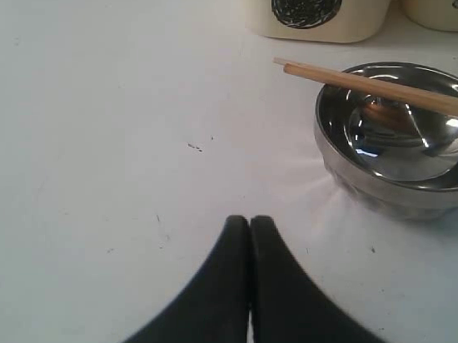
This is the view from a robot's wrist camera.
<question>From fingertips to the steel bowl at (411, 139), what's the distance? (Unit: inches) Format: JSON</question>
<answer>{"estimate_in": 7.6}</answer>
